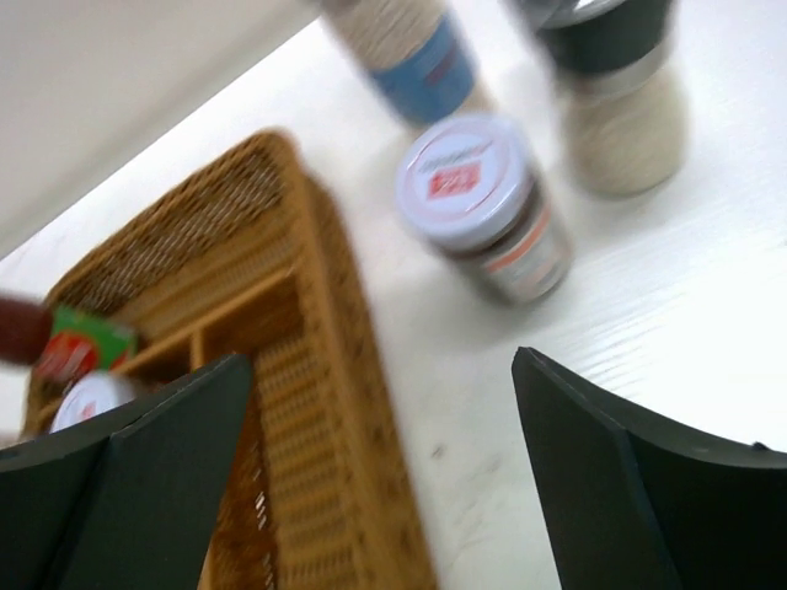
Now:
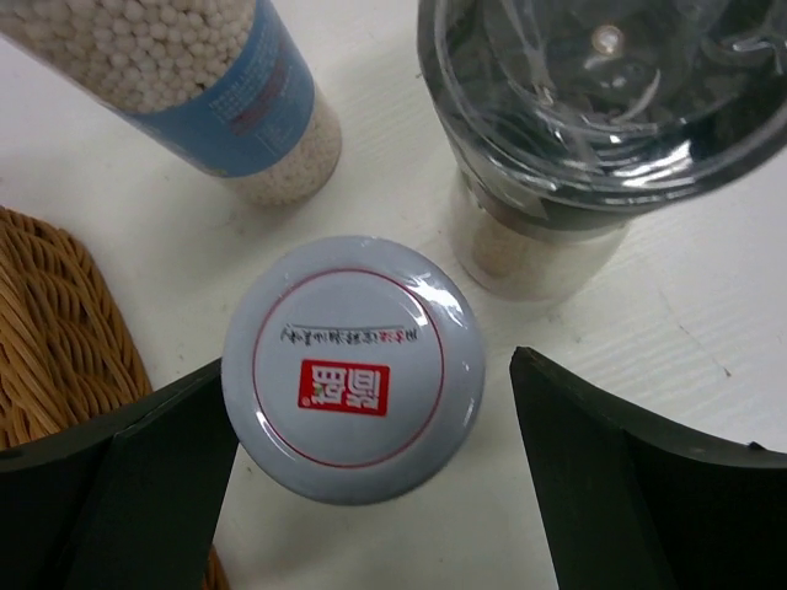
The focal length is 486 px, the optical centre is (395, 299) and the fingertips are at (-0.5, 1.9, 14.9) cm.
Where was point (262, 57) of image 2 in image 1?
[442, 42]
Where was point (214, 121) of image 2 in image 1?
[415, 77]
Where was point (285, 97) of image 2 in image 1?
[453, 72]
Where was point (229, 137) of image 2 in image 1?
[422, 90]
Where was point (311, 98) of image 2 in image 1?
[472, 78]
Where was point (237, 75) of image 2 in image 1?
[427, 49]
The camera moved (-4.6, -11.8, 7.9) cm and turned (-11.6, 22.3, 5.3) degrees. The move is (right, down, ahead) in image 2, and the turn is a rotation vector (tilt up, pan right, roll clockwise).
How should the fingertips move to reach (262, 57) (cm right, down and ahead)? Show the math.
Match in image 1: (442, 42)
Lens distortion: small
With the camera's turn undone = (442, 42) rotated by (11.6, -22.3, -5.3) degrees = (205, -116)
Shift in y = -116 − 57 = -173 px
Pixels from centre = -116 − 299 = -415 px
Depth = (focal length × move down − pixels from centre × move ahead) / shift = (486 × (-11.8) − (-415) × 7.9) / (-173) = (-5734.8 − (-3278.5)) / (-173) = -2456.3 / (-173) = 14.2 cm
Right of the camera = (x − centre x) × depth / focal length = (262 − 395) × 14.2 / 486 = -3.9 cm
Down from the camera = (y − centre y) × depth / focal length = (57 − 299) × 14.2 / 486 = -7.1 cm
From the fingertips = (right, down, depth) − fingertips = (-3.9, -7.1, 14.2) − (-0.5, 1.9, 14.9) = (-3.4, -9.0, -0.7) cm
Would the fingertips close on that exact spot? no
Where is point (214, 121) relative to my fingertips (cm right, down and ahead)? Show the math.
Match in image 1: (415, 77)
Lens distortion: small
With the camera's turn undone = (415, 77) rotated by (11.6, -22.3, -5.3) degrees = (176, -72)
Shift in y = -72 − 121 = -193 px
Pixels from centre = -72 − 299 = -371 px
Depth = (focal length × move down − pixels from centre × move ahead) / shift = (486 × (-11.8) − (-371) × 7.9) / (-193) = (-5734.8 − (-2930.9)) / (-193) = -2803.9 / (-193) = 14.5 cm
Right of the camera = (x − centre x) × depth / focal length = (214 − 395) × 14.5 / 486 = -5.4 cm
Down from the camera = (y − centre y) × depth / focal length = (121 − 299) × 14.5 / 486 = -5.3 cm
From the fingertips = (right, down, depth) − fingertips = (-5.4, -5.3, 14.5) − (-0.5, 1.9, 14.9) = (-4.9, -7.2, -0.4) cm
Would the fingertips close on that exact spot? no
